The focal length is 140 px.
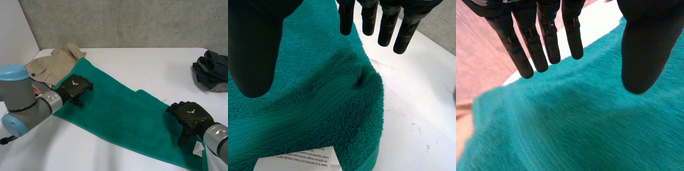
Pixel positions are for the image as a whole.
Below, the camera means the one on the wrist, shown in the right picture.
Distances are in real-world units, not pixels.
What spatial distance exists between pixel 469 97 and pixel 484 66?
0.128 meters

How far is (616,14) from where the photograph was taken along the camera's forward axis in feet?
1.426

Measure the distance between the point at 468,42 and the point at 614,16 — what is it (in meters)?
0.514

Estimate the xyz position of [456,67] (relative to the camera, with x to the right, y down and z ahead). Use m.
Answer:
(-0.398, -0.068, 0.485)

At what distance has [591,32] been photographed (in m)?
0.442

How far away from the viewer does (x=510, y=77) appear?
23.91 inches

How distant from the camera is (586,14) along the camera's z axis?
0.680m

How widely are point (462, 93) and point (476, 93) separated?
4.2 cm

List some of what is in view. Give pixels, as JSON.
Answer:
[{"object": "towel", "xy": [577, 128]}]

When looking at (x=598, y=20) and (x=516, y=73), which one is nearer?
(x=598, y=20)

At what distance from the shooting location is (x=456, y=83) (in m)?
0.486

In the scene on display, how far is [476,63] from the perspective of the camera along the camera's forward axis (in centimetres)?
52.4

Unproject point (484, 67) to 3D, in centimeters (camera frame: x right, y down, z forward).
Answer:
(-33.7, -7.6, 54.1)

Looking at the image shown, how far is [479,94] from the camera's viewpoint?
53.3 centimetres

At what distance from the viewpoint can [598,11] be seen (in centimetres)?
58.9

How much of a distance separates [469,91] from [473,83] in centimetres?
3.0

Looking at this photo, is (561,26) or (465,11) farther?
(561,26)

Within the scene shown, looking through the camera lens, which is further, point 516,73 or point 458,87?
point 516,73
